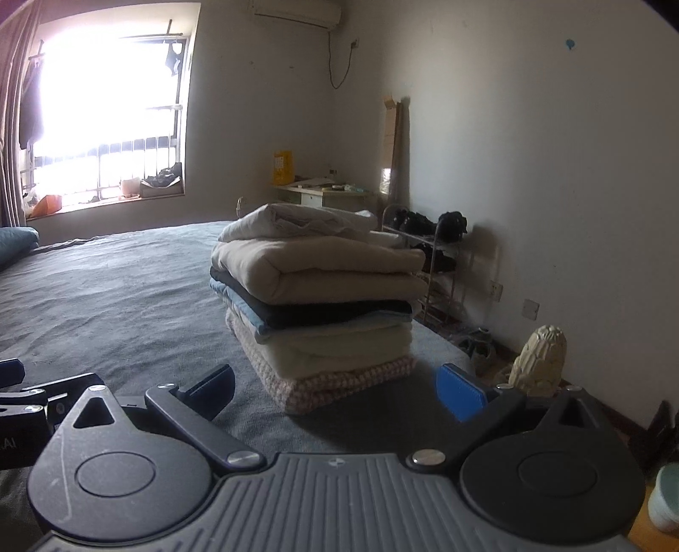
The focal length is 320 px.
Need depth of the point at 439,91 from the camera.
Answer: 57.4 in.
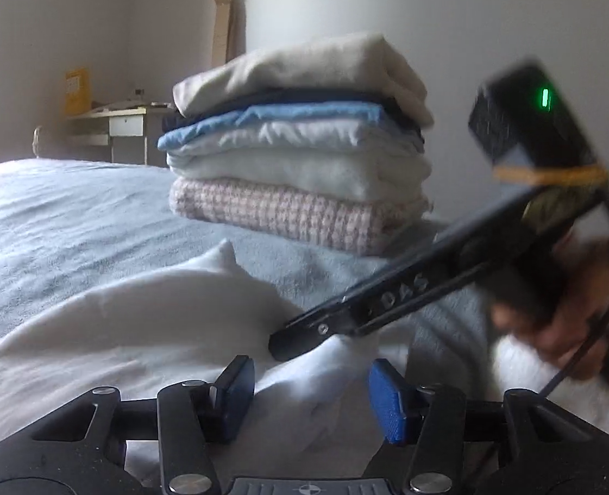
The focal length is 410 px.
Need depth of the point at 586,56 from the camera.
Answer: 45.3 in.
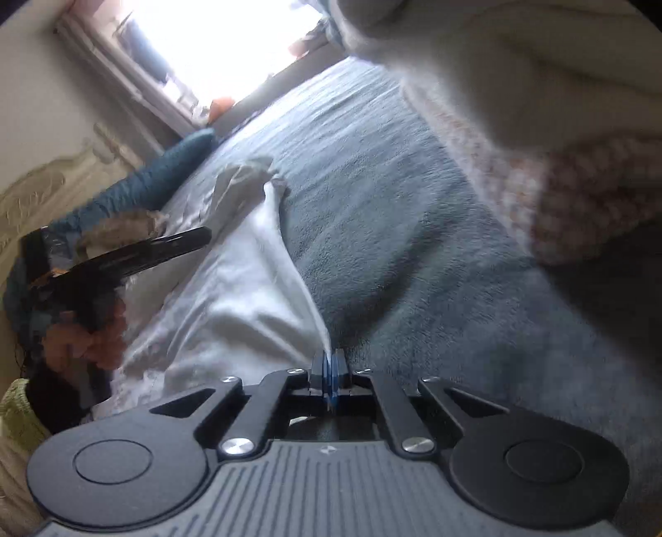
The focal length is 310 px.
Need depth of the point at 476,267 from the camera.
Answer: 5.6 in.
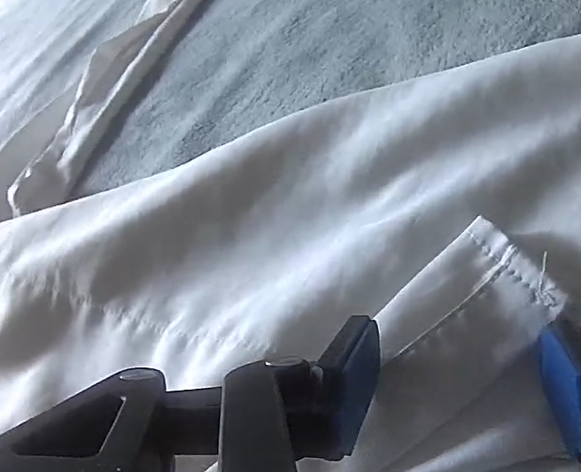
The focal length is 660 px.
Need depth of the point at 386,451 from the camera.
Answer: 6.1 in.
